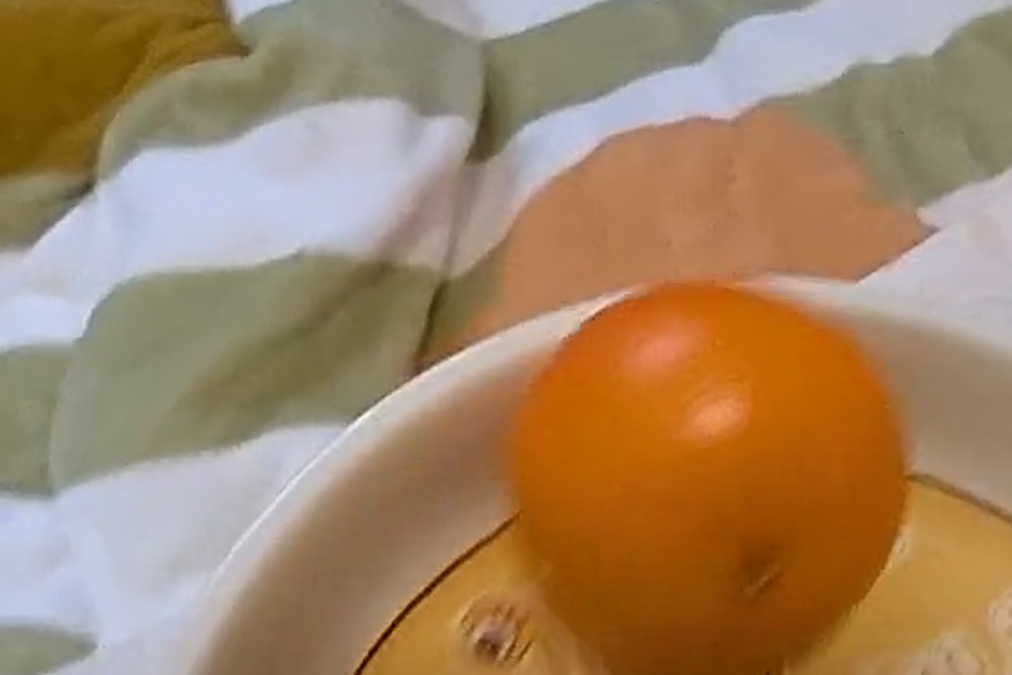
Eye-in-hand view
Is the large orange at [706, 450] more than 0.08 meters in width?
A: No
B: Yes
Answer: A
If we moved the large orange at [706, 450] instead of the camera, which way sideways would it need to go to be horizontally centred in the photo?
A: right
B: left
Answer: B
